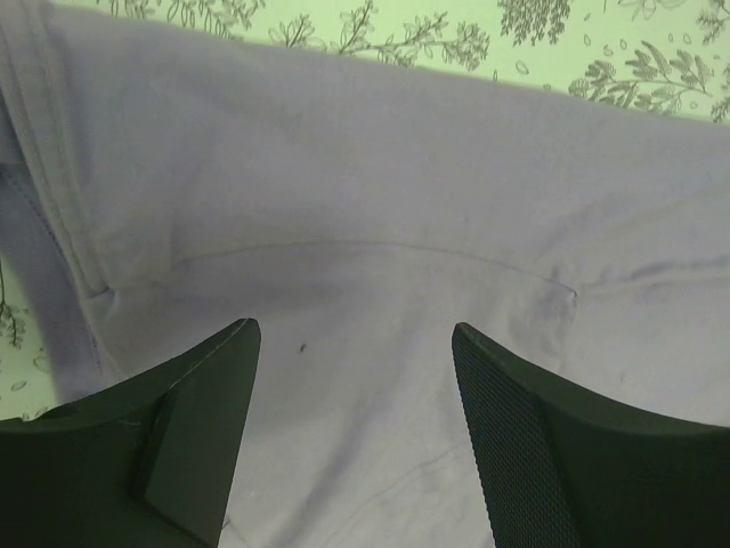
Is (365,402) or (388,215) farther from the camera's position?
(365,402)

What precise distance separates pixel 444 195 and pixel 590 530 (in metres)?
0.15

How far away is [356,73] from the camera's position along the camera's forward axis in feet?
0.55

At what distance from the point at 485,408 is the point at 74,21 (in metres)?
0.16

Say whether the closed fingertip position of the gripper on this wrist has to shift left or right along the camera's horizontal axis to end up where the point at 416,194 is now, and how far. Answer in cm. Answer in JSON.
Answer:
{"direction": "right", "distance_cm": 2.8}

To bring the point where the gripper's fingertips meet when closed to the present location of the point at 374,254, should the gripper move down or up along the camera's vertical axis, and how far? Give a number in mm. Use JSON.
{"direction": "up", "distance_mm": 28}

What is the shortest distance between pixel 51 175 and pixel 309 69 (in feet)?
0.30

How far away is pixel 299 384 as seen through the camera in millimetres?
198

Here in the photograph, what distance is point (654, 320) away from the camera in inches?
11.56

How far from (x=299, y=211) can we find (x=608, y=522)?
0.462 ft

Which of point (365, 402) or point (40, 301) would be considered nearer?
point (40, 301)

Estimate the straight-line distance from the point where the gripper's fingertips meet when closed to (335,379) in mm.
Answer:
63

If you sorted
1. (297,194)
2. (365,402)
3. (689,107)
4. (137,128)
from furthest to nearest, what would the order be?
(689,107), (365,402), (297,194), (137,128)

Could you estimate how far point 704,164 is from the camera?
0.883 ft

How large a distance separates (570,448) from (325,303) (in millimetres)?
134

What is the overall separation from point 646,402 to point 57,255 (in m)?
0.37

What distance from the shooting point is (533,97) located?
20.4cm

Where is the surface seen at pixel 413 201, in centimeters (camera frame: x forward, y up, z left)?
(19.4, 3.3, -2.5)

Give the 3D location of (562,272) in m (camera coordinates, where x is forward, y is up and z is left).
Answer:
(0.245, 0.003, -0.114)

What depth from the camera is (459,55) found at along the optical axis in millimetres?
183

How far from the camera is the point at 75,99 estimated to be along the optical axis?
13.6 cm

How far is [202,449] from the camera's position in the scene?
10.0 cm

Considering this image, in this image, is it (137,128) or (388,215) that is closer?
(137,128)

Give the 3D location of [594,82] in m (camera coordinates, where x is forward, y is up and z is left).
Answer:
(0.216, 0.095, -0.117)

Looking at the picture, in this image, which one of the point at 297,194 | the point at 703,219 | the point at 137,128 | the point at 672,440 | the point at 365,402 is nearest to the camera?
the point at 672,440

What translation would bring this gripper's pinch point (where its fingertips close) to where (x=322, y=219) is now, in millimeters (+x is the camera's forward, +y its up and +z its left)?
(30, 41, 12)

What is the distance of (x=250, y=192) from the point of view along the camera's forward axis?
16.5 cm
